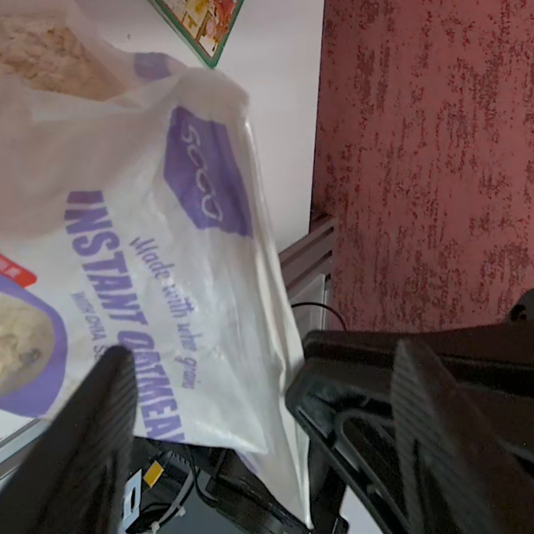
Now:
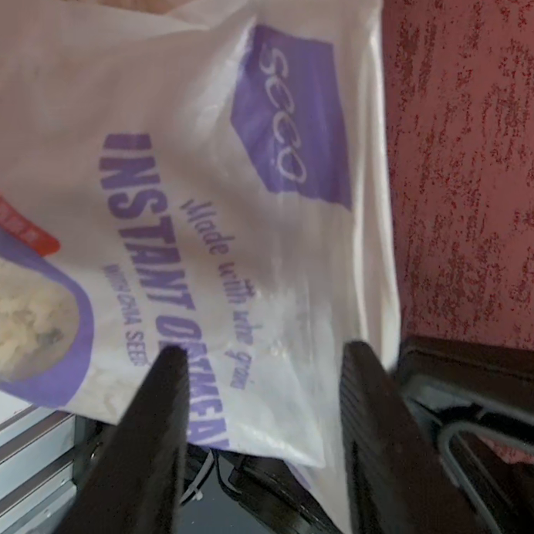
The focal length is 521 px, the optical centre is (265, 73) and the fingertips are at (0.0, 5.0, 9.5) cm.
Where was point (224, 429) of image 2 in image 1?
[180, 425]
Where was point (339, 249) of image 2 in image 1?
[252, 270]
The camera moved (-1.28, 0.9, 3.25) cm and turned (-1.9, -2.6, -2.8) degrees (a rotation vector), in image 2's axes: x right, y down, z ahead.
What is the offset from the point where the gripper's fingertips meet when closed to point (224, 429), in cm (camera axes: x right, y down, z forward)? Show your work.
In image 1: (180, 425)
Lens distortion: small, but non-square pixels can throw off triangulation
Depth by eye ≈ 12.9 cm
Right of the camera ≈ -1.0 cm
Down from the camera ≈ 8.3 cm
From the fingertips = (right, down, depth) − fingertips = (-1.0, 8.3, 12.9) − (0.0, 5.0, 9.5) = (-1.0, 3.3, 3.4) cm
Would closing now pinch that exact spot? no
